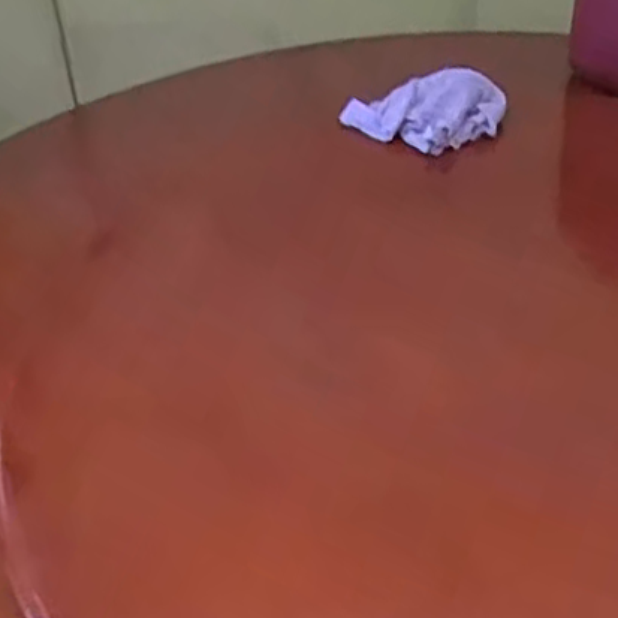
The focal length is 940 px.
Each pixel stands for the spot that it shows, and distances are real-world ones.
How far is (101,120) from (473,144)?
541mm

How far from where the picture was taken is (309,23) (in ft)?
5.491

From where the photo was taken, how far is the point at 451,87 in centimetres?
97.9

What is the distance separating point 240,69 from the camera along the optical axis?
1262 mm

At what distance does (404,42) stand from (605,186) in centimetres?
36.8

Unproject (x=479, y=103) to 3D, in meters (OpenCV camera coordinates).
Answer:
(0.183, -0.221, 0.985)

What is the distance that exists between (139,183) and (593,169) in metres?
0.624

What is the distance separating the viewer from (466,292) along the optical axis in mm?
790

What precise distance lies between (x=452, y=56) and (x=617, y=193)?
12.17 inches

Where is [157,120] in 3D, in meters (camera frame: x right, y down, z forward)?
(-0.202, -0.256, 1.278)

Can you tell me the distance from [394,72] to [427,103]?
0.244 metres

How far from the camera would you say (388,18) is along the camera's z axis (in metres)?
1.607

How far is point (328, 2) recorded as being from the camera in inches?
63.40

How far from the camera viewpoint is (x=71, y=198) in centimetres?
132.6

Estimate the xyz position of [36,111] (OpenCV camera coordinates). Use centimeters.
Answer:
(-43.9, -32.4, 155.8)

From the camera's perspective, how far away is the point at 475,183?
998 mm

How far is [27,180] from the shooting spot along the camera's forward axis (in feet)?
4.284
